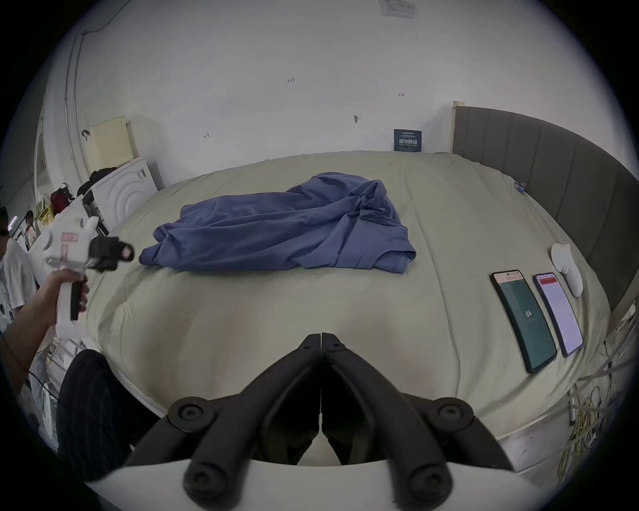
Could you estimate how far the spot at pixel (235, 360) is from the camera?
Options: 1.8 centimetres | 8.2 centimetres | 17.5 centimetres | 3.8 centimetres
17.5 centimetres
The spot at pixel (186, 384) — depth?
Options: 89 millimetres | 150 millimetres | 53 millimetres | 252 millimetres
150 millimetres
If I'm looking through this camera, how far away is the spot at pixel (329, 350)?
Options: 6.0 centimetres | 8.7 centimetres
8.7 centimetres
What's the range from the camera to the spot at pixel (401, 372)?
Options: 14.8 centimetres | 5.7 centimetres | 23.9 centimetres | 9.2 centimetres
14.8 centimetres
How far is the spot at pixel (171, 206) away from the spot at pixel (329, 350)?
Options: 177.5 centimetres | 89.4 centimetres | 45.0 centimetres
89.4 centimetres
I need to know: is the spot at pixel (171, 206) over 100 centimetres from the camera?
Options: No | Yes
No
